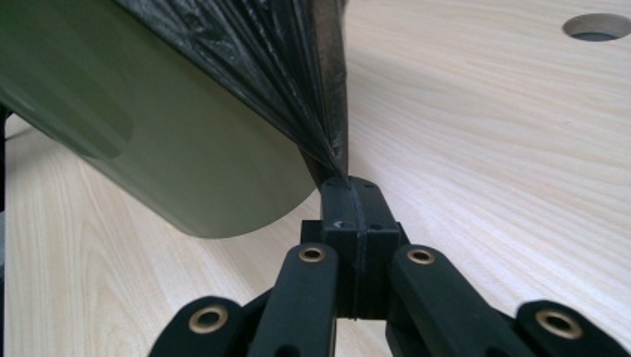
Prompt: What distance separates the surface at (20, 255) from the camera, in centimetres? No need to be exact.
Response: 28

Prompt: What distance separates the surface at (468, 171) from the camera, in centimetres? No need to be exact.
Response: 22

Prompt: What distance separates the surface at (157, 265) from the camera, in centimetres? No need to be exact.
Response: 23

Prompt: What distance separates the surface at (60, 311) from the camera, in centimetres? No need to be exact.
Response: 23

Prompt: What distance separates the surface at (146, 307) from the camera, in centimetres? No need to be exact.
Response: 21

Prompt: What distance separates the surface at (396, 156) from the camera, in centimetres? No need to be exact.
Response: 24

